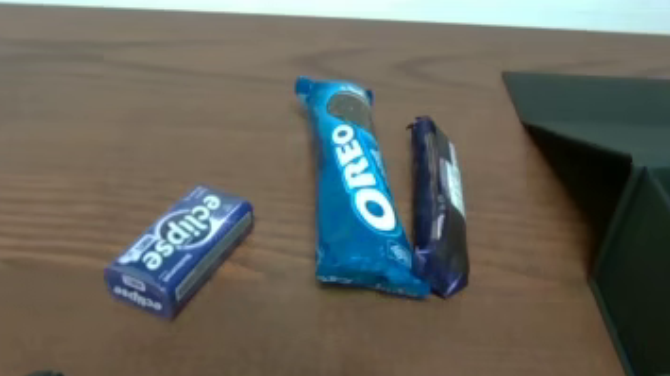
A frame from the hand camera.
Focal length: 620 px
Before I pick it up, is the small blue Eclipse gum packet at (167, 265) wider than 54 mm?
nope
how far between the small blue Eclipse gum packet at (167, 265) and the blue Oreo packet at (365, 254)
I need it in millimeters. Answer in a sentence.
distance from the small blue Eclipse gum packet at (167, 265) to the blue Oreo packet at (365, 254) is roughly 96 mm
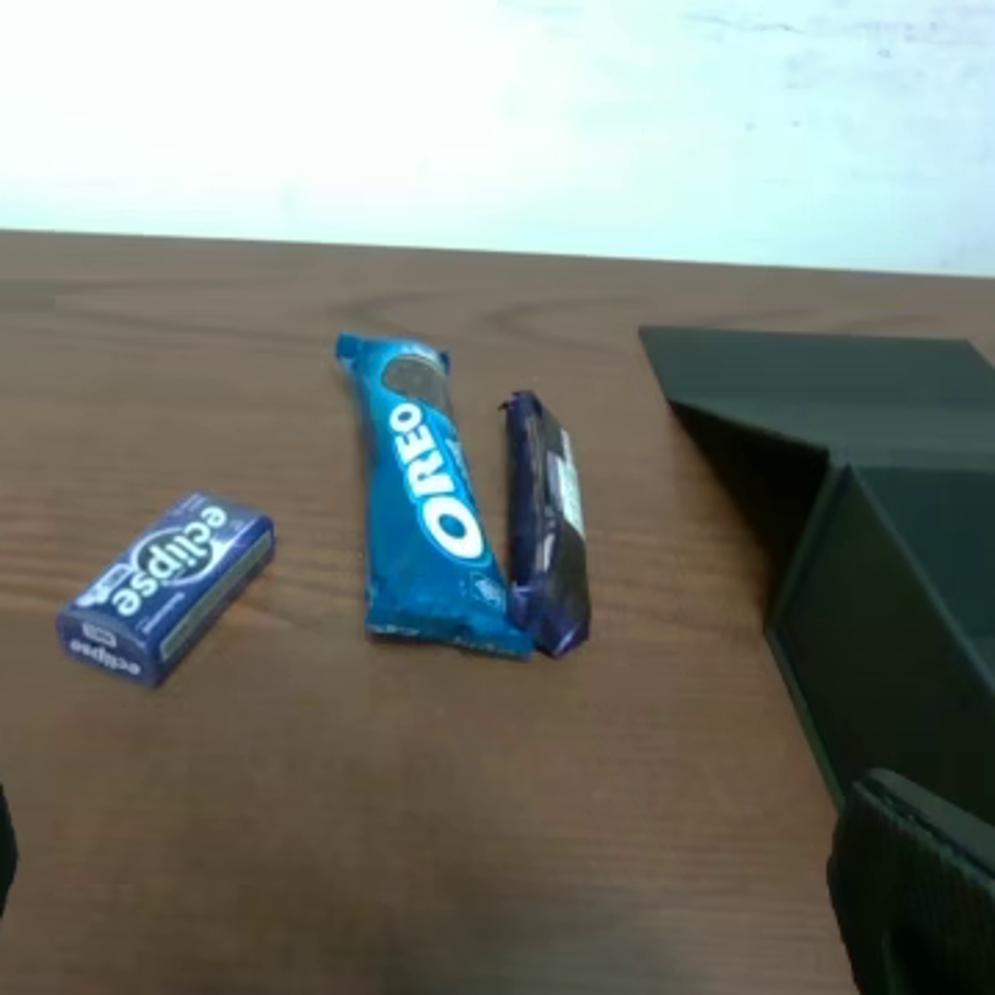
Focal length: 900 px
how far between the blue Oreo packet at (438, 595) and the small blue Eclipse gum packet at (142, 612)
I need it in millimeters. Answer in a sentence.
distance from the blue Oreo packet at (438, 595) to the small blue Eclipse gum packet at (142, 612) is roughly 98 mm
